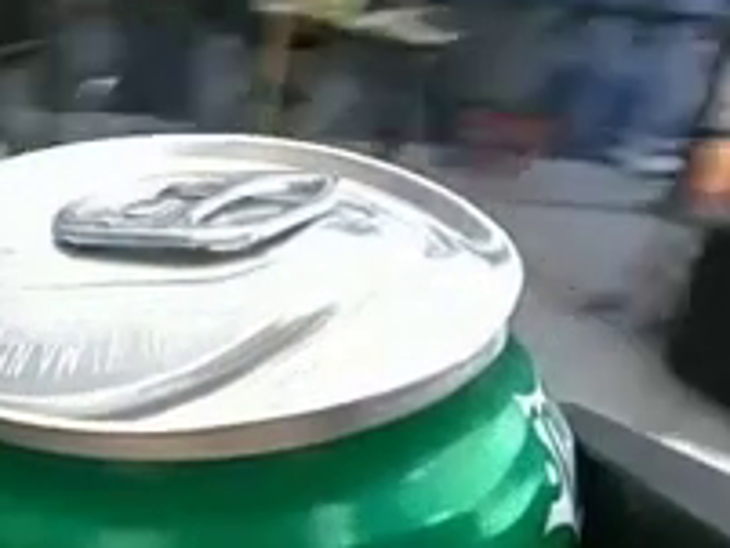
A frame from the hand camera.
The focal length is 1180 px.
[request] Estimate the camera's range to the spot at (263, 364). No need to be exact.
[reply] 0.08 metres
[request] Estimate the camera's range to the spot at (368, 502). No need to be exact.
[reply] 0.08 metres
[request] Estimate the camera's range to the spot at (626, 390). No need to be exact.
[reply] 3.40 metres
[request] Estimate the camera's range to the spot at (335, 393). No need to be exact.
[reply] 0.07 metres
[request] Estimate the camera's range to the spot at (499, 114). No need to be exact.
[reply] 4.92 metres
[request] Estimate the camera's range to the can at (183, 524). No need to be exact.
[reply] 0.07 metres
